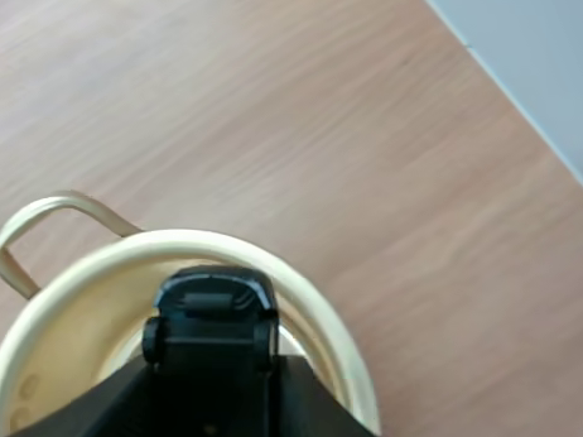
What's the distance from my viewpoint to pixel (218, 320)?
Options: 4.2 inches | 2.8 inches
4.2 inches
Range to pixel (29, 126)?
Options: 8.5 inches | 12.5 inches
12.5 inches
How far from the camera would you say pixel (389, 336) is?
Options: 10.0 inches | 4.6 inches
10.0 inches
What's the distance to pixel (136, 29) from the camera position?
Options: 6.0 inches | 12.9 inches
12.9 inches
Compute the norm of the vector from pixel (389, 336) to pixel (29, 126).
Options: 10.3 inches | 16.6 inches
10.3 inches
Pixel (314, 282) is less than 8 inches from camera, true?
Options: Yes | No
No
Give me the direct distance from pixel (516, 9) to pixel (136, 29).
Options: 9.0 inches | 17.9 inches
9.0 inches
Let me know whether pixel (516, 9) is farther from the camera than 5 inches.
Options: Yes | No
Yes
